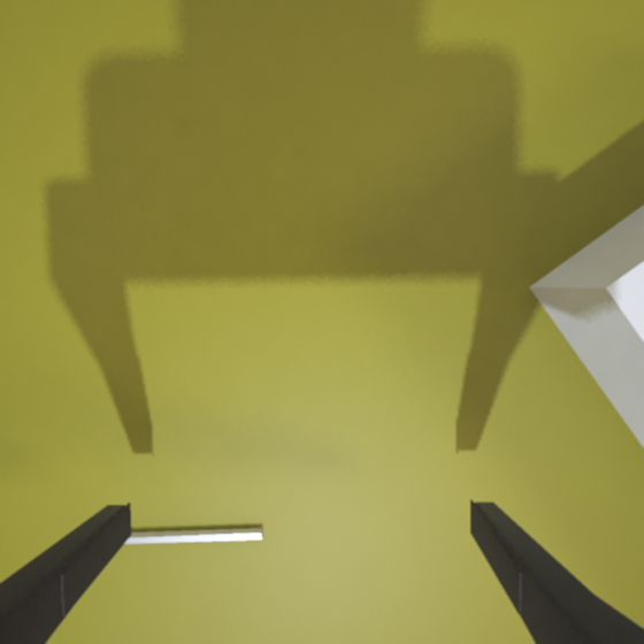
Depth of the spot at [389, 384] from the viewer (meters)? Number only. 0.186
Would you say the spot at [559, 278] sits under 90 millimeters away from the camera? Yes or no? No
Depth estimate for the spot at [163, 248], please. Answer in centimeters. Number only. 18.4
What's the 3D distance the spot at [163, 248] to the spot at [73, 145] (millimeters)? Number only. 49
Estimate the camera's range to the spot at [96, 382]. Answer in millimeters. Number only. 188
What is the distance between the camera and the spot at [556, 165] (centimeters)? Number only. 18.0
